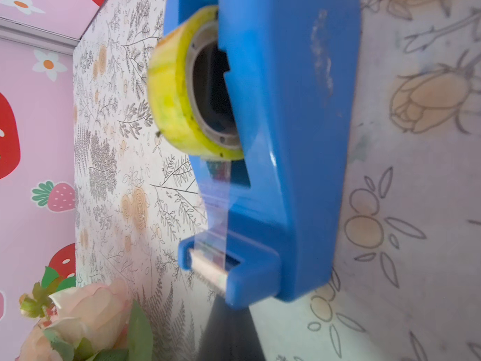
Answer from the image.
Flicking between left and right images of a stereo camera here, which would appear to jump more: the yellowish roll or the bouquet?

the yellowish roll

Suppose the yellowish roll leans over sideways onto the blue tape dispenser. Which side of the yellowish roll should be propped, left or right, camera's view?

right

Starting at the bouquet in the picture, which direction, left or right, leads horizontally to the yellowish roll?

right

Would moving the bouquet leftward in the camera view bring it horizontally closer to the blue tape dispenser?

no

With only the camera's flash lighting them and equally reflective surfaces, which should I tell someone will look brighter, the bouquet or the yellowish roll?

the yellowish roll

